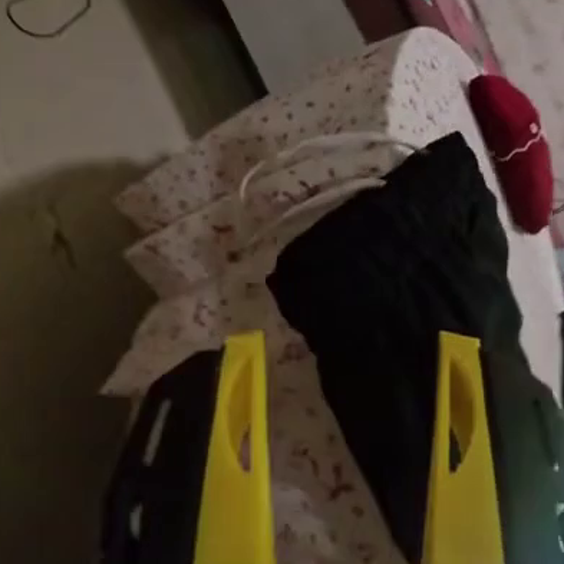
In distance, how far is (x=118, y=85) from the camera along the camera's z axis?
1044 mm

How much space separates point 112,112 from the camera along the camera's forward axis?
1.02 meters

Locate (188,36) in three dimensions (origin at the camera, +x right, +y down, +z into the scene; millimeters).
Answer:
(-337, -826, 1250)

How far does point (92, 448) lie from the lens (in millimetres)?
790

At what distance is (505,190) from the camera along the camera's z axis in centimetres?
61.2

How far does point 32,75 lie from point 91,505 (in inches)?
39.82

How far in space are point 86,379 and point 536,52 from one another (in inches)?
118.50

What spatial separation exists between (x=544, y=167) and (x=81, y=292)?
0.97 m

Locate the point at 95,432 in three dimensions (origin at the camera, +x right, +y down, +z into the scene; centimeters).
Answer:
(-41.9, 30.9, 80.6)

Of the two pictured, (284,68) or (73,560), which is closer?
(73,560)

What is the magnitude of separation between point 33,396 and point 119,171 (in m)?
0.58

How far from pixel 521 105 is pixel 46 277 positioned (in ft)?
3.24

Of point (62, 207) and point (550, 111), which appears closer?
point (62, 207)

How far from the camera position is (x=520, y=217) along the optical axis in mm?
624

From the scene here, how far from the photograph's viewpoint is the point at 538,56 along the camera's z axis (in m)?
2.14

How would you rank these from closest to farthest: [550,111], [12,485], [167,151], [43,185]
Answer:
1. [12,485]
2. [43,185]
3. [167,151]
4. [550,111]

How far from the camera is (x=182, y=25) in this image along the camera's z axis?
1.24m

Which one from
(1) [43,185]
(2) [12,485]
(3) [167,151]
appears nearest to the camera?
(2) [12,485]

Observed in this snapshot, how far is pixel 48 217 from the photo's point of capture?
854 mm

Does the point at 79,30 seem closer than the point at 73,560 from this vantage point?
No

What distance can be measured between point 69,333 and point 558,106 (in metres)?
2.95

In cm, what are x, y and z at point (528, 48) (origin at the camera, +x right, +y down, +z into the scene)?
(154.1, -163.5, 215.6)

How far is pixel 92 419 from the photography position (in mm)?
811
